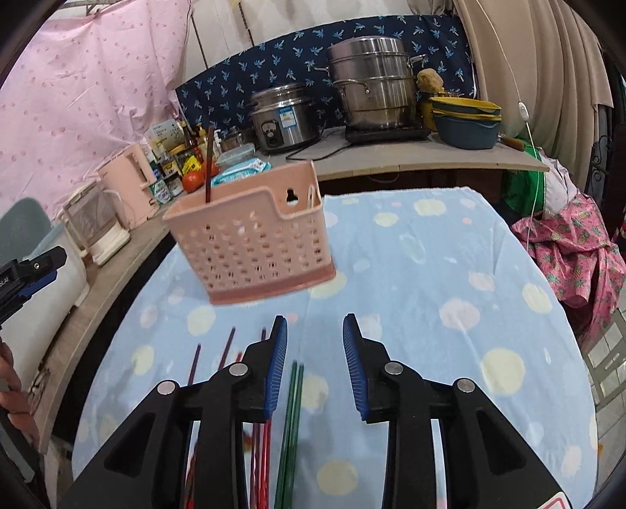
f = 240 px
### So how far away from us is the stacked steel steamer pot at (373, 90) in this picture?
22.4 inches

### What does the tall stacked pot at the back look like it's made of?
Shiny metal, likely steel

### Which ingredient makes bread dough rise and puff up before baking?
Yeast

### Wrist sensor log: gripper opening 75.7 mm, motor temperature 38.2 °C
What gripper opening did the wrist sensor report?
The wrist sensor reported a gripper opening of 75.7 mm.

### Is it more than 10 inches from the camera to the worktop at (411, 154)?
yes

### Taking the pink perforated plastic utensil caddy at (254, 238) as the reference, how far behind it is the steel rice cooker at (283, 117) in depth?
18.8 inches

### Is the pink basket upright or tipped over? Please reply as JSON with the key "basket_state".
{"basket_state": "upright"}

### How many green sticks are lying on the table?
Two green sticks

### So how far away from us is the blue dotted cloth at (422, 274) in this picture?
11.3 inches

